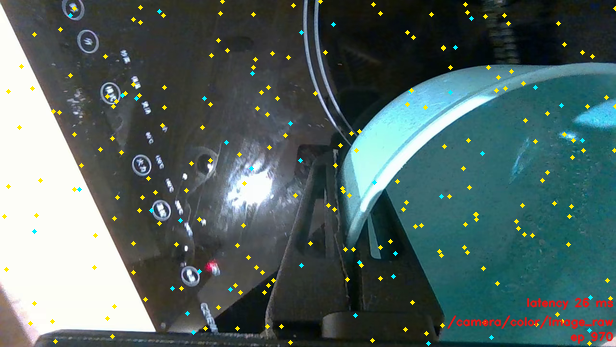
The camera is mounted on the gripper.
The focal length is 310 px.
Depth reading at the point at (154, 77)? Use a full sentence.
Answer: The image puts the point at (154, 77) at a depth of 194 millimeters.
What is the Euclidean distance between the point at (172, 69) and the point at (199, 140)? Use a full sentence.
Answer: Going straight from the point at (172, 69) to the point at (199, 140) covers 46 millimeters.
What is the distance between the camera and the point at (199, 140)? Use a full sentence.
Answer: The scene depth at the point at (199, 140) is 199 millimeters.
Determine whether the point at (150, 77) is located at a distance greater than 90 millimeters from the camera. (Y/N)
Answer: Y
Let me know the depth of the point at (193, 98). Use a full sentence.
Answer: Measured from the camera, the point at (193, 98) is 194 millimeters away.
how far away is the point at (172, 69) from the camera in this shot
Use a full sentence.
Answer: Measured from the camera, the point at (172, 69) is 191 millimeters away.
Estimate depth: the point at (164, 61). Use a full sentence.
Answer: Looking through the camera, the point at (164, 61) is about 190 millimeters away.
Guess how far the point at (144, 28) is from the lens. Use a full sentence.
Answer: In camera coordinates, the point at (144, 28) has a depth of 186 millimeters.
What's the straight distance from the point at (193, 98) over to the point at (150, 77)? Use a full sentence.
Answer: A straight line from the point at (193, 98) to the point at (150, 77) would be 30 millimeters long.
